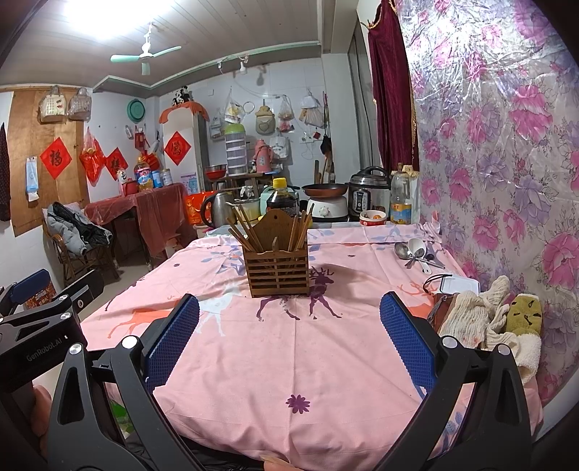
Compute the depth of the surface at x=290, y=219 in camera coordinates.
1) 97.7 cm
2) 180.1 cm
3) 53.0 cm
3
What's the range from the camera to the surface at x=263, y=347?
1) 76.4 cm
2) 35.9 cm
2
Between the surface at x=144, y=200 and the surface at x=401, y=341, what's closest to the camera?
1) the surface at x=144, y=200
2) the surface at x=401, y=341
2
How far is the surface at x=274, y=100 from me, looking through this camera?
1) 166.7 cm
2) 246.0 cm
2
